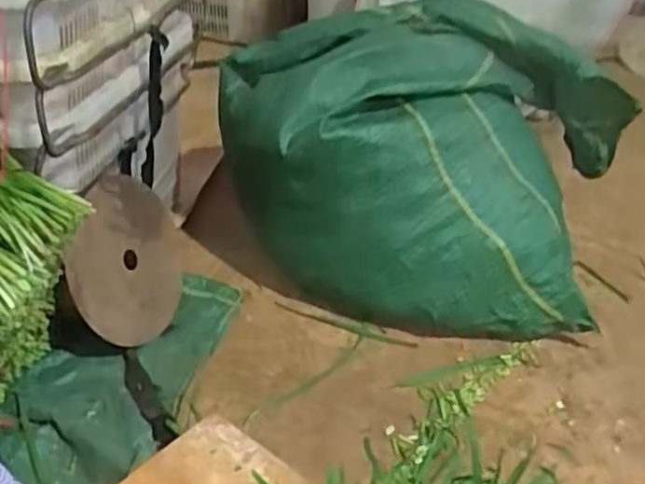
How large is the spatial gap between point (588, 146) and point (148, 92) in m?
0.72

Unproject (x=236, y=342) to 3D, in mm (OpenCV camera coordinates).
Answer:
(-130, 151, 1099)

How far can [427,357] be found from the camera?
1.12m

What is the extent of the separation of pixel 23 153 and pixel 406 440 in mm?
611

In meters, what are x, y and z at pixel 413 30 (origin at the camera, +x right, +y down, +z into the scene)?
(0.141, -0.328, 1.152)

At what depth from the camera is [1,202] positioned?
0.77 metres

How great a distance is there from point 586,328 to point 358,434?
409mm

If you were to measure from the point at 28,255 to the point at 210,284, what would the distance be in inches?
17.46

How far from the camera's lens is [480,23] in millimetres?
1184

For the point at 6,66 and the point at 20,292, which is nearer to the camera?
the point at 20,292

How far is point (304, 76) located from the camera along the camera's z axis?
108.6 centimetres

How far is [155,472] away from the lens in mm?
567

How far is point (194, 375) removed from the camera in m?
1.03

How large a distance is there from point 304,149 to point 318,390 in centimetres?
34.4

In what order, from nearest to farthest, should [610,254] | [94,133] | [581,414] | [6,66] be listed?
[6,66] < [94,133] < [581,414] < [610,254]

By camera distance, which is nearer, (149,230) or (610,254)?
(149,230)

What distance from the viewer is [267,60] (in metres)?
1.17

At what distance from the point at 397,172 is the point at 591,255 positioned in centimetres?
51.3

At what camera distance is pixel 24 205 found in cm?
77.6

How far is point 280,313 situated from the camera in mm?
1171

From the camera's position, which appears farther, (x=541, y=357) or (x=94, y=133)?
(x=541, y=357)

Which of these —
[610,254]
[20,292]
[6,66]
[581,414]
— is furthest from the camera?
[610,254]

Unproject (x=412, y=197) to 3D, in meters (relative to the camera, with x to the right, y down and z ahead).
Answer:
(0.131, -0.065, 1.076)
